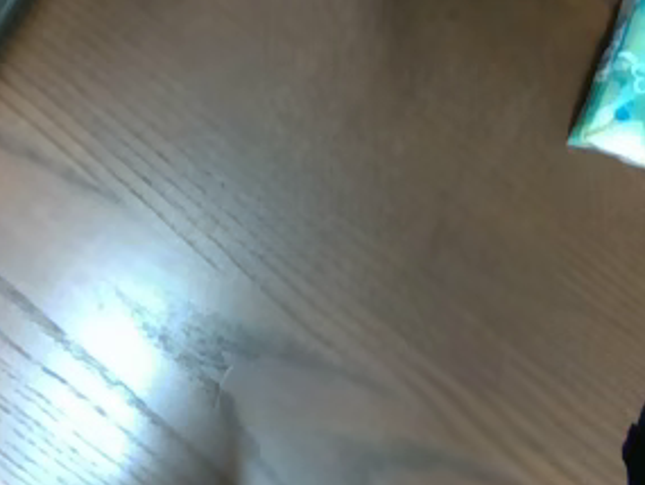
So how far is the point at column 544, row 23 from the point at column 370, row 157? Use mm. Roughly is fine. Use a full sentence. The distance separating the point at column 544, row 23 and the point at column 370, row 157 is roughly 93 mm.
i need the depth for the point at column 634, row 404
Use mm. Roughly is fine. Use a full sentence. The z-distance from the camera to the point at column 634, row 404 is 346 mm.
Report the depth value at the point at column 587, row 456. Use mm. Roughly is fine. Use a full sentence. The picture puts the point at column 587, row 456 at a depth of 350 mm.
